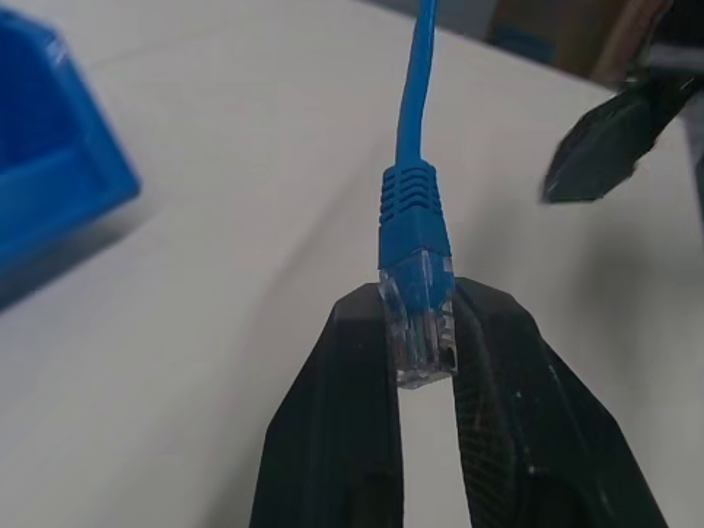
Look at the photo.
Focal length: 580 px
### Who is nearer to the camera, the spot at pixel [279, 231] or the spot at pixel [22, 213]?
The spot at pixel [22, 213]

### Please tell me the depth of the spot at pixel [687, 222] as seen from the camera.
Roughly 37.5 centimetres

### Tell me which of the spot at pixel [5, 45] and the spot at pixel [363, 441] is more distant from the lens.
The spot at pixel [5, 45]

